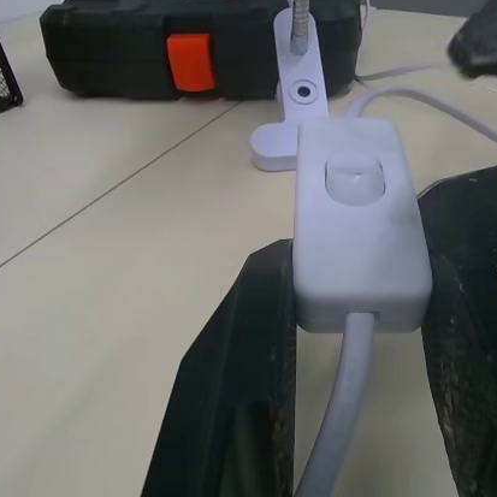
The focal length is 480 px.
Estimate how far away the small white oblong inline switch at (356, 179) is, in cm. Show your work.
True span: about 1.2 cm
Edge pixels: (325, 179), (384, 179)
Span in the image = 384 - 325 = 59 px
Distance = focal length * true span / span in the image = 480 * 1.2 / 59 = 9.8 cm
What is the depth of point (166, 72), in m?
0.36
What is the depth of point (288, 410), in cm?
7.2
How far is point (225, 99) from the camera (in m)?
0.38
